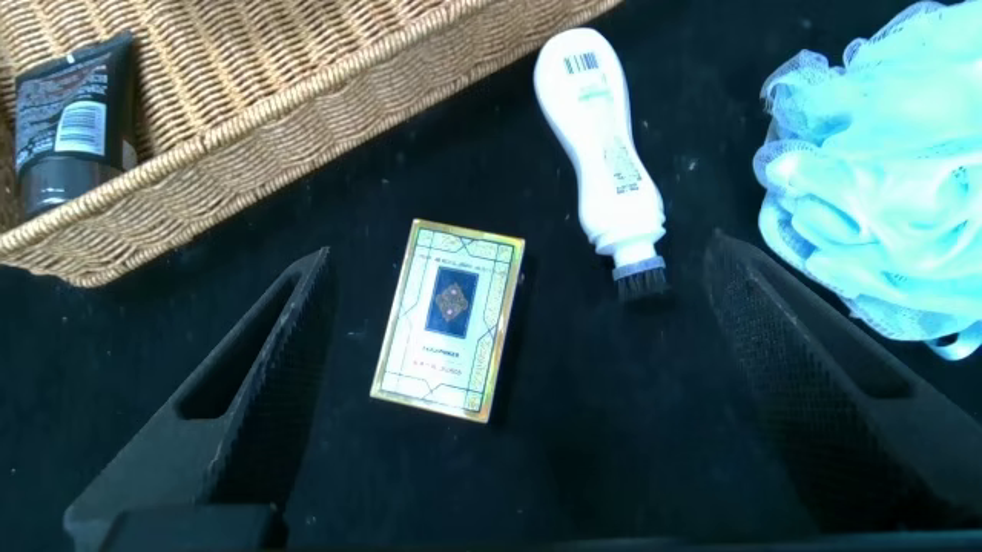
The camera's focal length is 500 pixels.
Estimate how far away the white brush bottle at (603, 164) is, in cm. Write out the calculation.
Physical size ≈ 14.7 cm
Edge pixels: (564, 33), (644, 296)
Size in pixels = sqrt((644 - 564)^2 + (296 - 33)^2) = 275 px
Depth = focal length * physical size / size in pixels = 500 * 14.7 / 275 = 26.7 cm
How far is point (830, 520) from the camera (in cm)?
8.0
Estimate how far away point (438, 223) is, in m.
0.286
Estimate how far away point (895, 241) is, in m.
0.200
